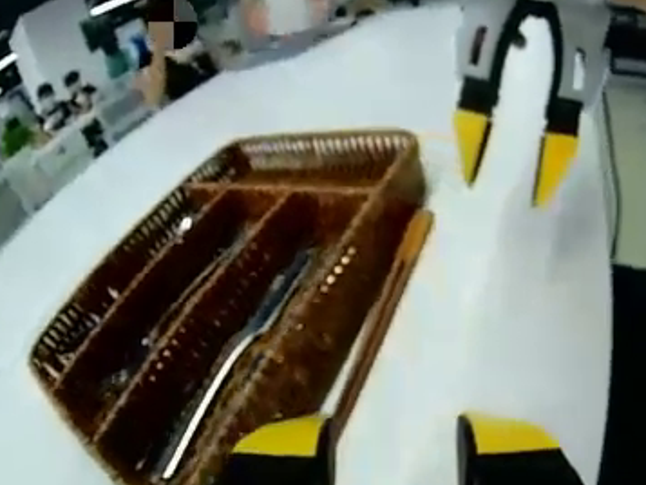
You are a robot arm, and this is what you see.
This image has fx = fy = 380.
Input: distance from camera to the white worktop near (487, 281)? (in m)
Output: around 0.244 metres
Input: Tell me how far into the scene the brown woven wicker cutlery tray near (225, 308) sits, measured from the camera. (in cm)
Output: around 26.6 centimetres
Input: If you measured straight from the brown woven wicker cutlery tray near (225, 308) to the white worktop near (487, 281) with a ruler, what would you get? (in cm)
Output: around 18.5 centimetres
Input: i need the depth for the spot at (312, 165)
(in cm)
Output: around 42.0 centimetres
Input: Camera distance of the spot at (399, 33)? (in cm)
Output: around 102.3 centimetres
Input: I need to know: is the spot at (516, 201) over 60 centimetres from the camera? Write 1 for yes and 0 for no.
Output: 0
